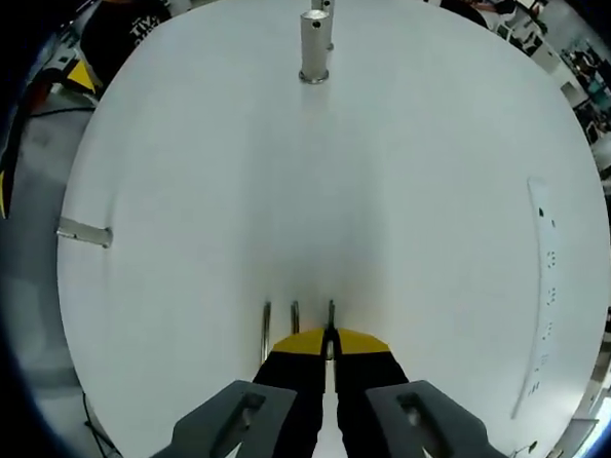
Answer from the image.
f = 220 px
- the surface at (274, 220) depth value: 13.3 centimetres
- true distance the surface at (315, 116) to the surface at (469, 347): 21.2 centimetres
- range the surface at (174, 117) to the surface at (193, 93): 3.0 centimetres
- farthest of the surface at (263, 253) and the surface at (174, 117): the surface at (174, 117)
